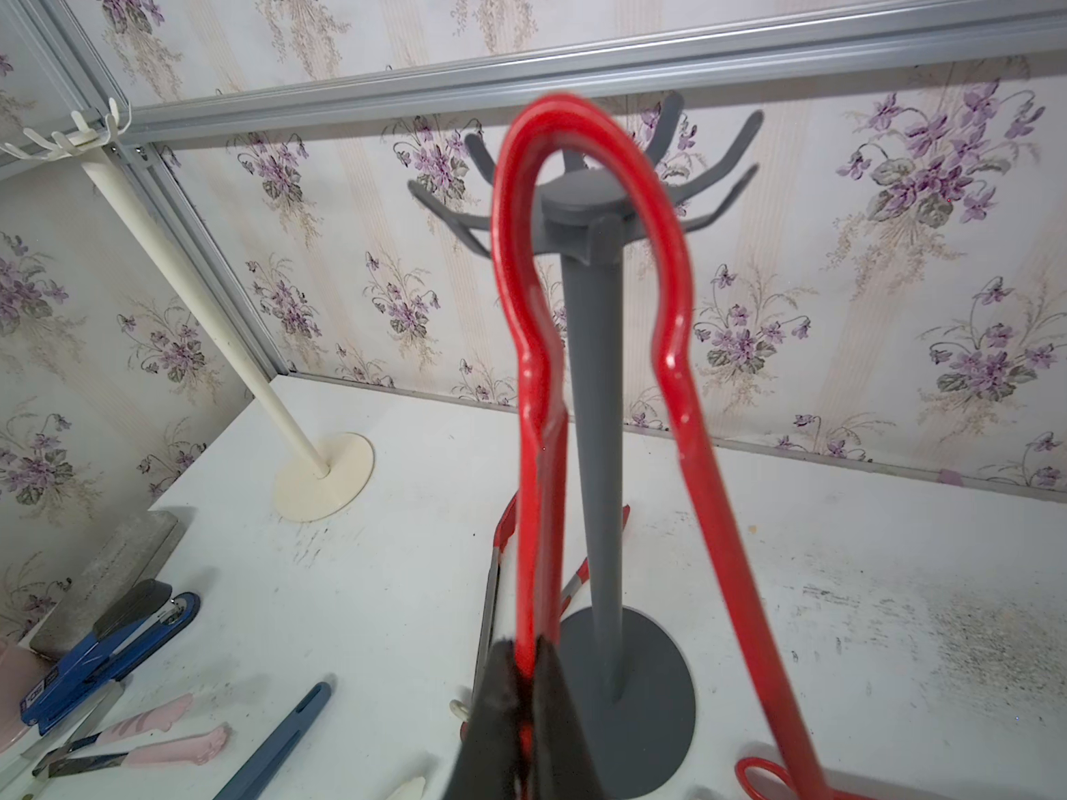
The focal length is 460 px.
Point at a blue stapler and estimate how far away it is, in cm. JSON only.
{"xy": [142, 621], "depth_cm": 48.5}
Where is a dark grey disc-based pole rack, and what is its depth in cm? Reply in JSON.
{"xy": [637, 678], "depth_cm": 40.7}
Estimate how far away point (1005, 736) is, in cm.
34.7
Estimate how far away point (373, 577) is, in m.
0.519
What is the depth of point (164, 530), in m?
0.576
